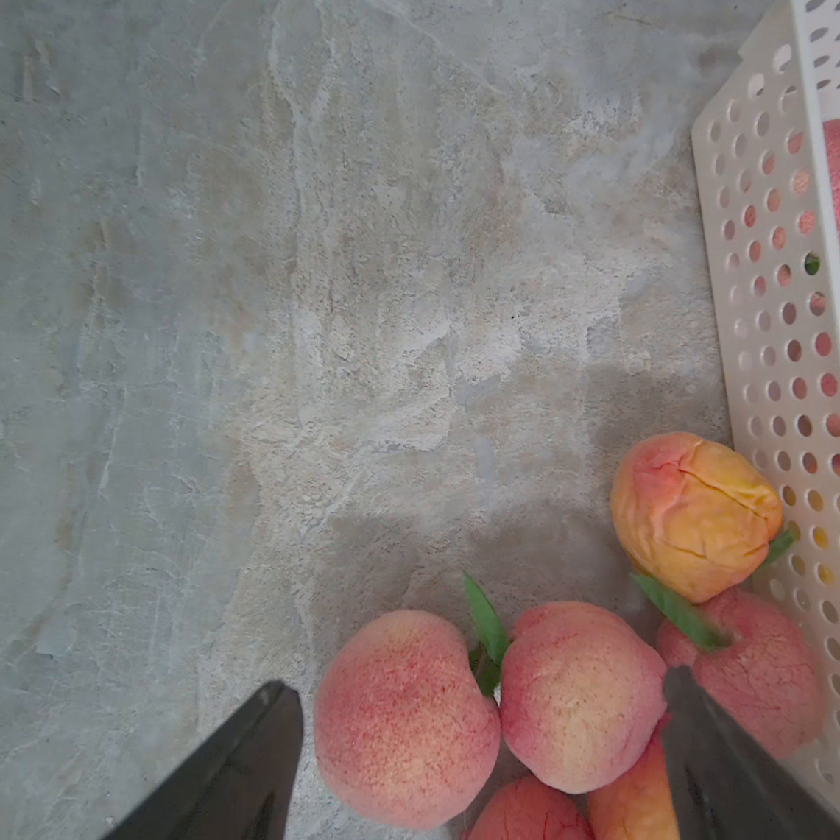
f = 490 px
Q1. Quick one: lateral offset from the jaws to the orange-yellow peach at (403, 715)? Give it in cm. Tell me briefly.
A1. 2.9 cm to the left, approximately.

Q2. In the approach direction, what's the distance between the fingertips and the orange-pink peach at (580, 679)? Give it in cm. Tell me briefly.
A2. 5.7 cm in the pointing direction.

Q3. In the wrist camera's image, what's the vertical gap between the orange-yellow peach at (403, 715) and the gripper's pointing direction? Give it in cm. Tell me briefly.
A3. 7.5 cm down relative to the gripper axis.

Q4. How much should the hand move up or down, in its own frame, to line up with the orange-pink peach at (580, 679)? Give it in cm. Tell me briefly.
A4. Move 7.3 cm down.

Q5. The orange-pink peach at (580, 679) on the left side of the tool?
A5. No.

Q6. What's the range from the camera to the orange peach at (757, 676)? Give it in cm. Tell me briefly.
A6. Approximately 19.7 cm.

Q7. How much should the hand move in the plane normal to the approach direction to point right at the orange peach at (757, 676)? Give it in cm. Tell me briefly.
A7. It's 10.7 cm to the right and 8.8 cm down.

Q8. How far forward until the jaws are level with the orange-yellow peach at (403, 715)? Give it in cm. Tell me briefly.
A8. 4.5 cm.

